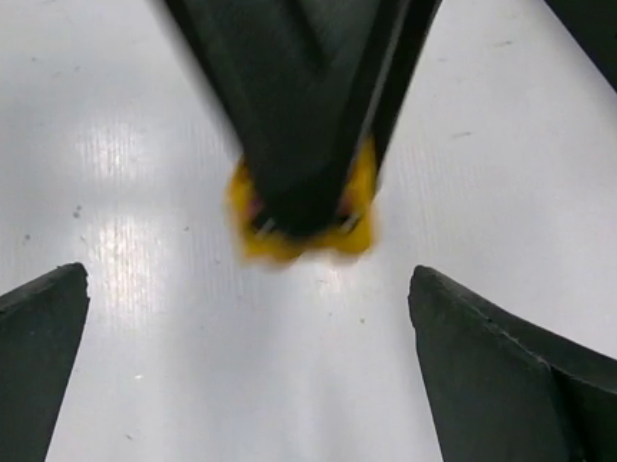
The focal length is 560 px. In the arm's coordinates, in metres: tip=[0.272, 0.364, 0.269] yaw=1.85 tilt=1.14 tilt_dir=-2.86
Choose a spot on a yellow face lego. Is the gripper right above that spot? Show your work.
Yellow face lego: pixel (351, 239)
Going straight down, the gripper lands at: (264, 329)
Gap right in the image ≈ 0.026 m
Gap up in the image ≈ 0.006 m
Image right, in the arm's axes = (cos(yaw), sin(yaw)) = (cos(1.85), sin(1.85)) = (-0.276, 0.961)
Image up, in the arm's axes = (-sin(yaw), cos(yaw)) = (-0.961, -0.276)
Move = gap right × image right + gap up × image up = 0.026 × (-0.276, 0.961) + 0.006 × (-0.961, -0.276) = (-0.013, 0.023) m
New position = tip + move = (0.272, 0.364) + (-0.013, 0.023) = (0.259, 0.387) m
Distance to move = √((-0.013)² + 0.023²) = 0.026 m
Lined up (within 0.02 m)? 0.026 ≥ 0.02, so no
